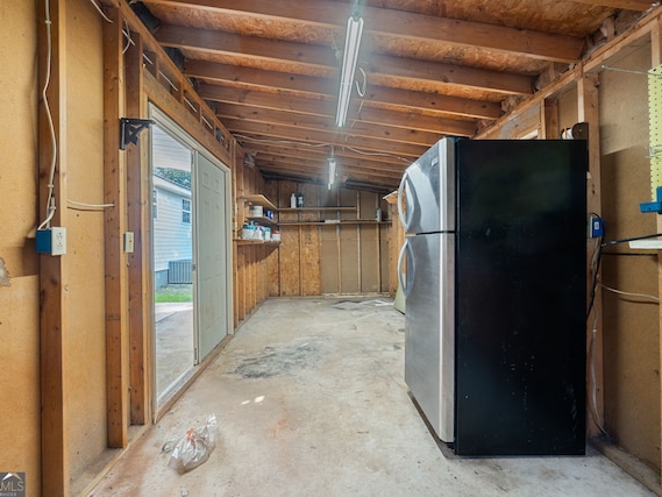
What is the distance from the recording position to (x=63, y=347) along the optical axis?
53.1 inches

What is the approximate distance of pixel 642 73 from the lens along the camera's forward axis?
1.70 m

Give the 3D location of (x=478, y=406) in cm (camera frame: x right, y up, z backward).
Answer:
(89, -95, -181)

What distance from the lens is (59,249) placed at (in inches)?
52.2

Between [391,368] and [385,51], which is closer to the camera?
[385,51]

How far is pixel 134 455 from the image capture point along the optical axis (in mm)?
1778

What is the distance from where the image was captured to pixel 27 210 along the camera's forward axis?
1.30 m

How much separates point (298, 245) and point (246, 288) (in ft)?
7.88

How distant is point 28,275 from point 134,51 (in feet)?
5.25

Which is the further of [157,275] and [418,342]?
[157,275]

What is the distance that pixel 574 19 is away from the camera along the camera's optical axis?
6.27ft

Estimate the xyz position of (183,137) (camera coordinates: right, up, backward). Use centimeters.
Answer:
(-137, 102, -272)

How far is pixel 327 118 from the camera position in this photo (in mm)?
3645

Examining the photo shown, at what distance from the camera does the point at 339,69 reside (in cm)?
244

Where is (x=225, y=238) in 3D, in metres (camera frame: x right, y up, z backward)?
(-1.43, 0.14, -3.99)

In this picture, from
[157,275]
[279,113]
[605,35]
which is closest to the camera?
[605,35]

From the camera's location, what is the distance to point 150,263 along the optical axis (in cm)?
217

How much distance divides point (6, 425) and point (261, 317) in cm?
416

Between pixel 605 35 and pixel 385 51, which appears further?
pixel 385 51

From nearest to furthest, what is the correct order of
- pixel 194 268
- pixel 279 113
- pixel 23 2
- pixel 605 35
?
1. pixel 23 2
2. pixel 605 35
3. pixel 194 268
4. pixel 279 113

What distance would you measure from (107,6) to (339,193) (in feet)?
19.1

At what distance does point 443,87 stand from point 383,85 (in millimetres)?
576

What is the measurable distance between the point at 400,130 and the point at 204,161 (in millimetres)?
2468
